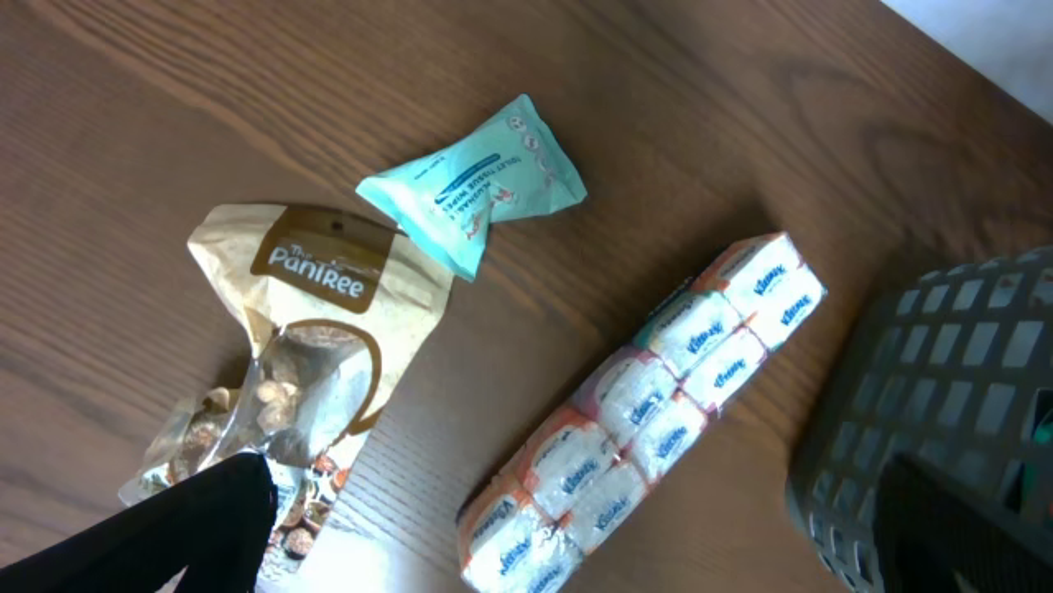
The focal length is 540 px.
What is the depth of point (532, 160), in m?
0.34
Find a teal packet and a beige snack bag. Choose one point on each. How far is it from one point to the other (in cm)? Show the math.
Teal packet: pixel (499, 178), depth ≈ 32.6 cm
Beige snack bag: pixel (331, 289), depth ≈ 31.0 cm
Gap in the image plane ≈ 11.8 cm
Depth gap = 32.6 - 31.0 = 1.6 cm
Total distance = √(gap in the image plane² + depth gap²) = √(11.8² + 1.6²) = 11.9 cm
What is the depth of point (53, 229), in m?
0.33
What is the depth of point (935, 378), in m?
0.31
